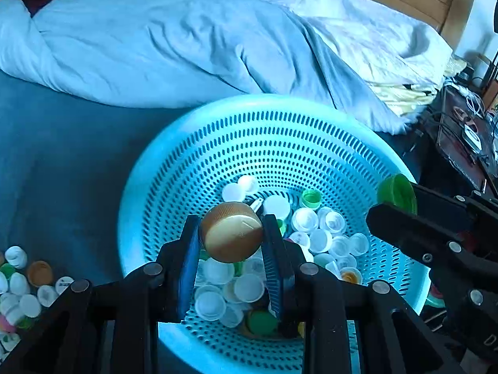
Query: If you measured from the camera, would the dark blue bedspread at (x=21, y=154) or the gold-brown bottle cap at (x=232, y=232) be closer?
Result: The nearer one is the gold-brown bottle cap.
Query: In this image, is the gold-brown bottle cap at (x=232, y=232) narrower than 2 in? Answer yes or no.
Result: Yes.
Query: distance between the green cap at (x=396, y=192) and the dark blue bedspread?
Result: Just about 22.9 in.
